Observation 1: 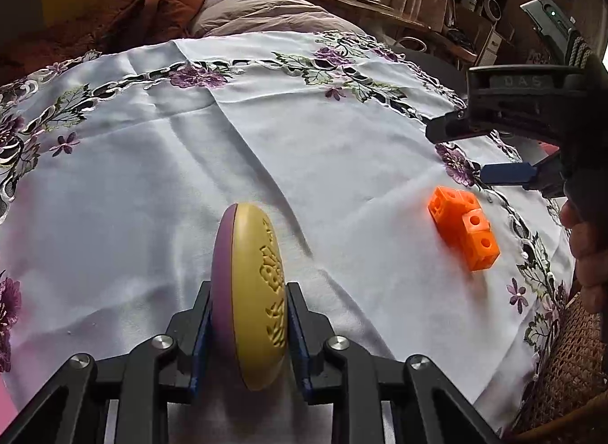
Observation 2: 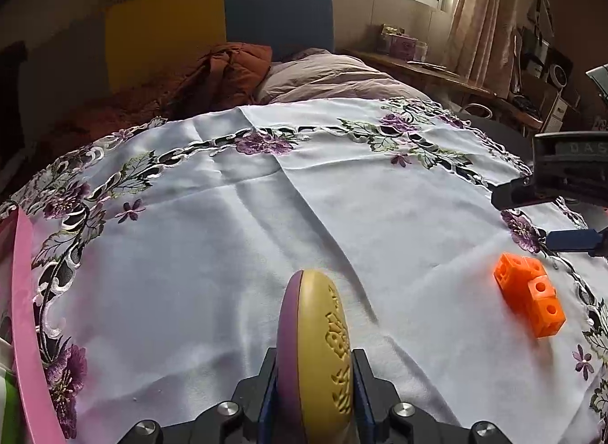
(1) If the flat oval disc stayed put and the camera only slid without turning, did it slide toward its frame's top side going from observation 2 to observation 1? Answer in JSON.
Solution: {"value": "no"}
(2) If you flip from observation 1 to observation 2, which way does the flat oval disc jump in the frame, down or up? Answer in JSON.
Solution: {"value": "down"}
